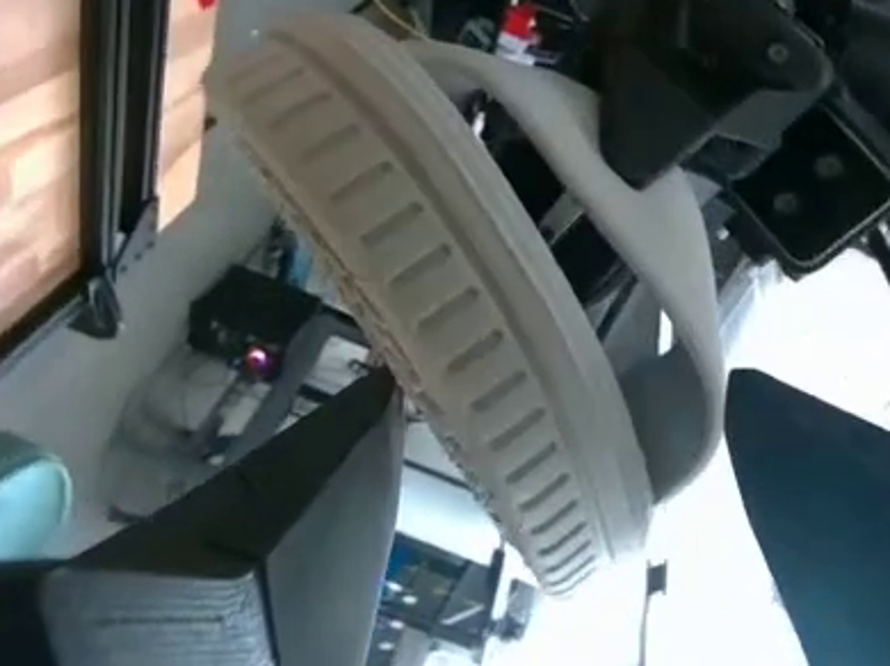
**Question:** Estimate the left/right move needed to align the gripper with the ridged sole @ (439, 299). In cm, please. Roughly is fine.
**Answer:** About 2 cm left.

